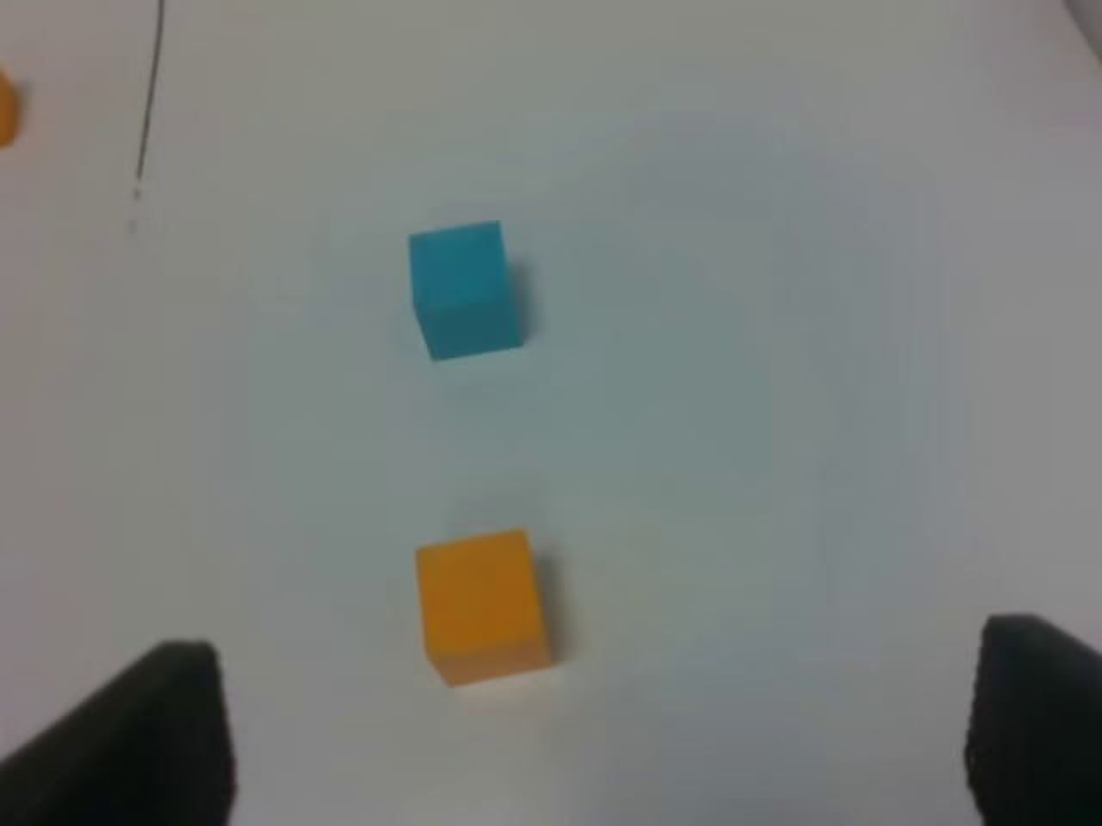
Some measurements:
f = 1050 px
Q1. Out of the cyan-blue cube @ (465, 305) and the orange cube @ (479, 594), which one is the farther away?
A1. The cyan-blue cube.

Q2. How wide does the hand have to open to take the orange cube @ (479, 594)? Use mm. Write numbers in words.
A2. Thirty-six millimetres.

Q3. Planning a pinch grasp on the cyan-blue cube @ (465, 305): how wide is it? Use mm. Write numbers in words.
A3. Thirty-five millimetres.

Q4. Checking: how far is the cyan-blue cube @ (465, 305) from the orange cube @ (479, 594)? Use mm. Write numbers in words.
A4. One hundred twelve millimetres.

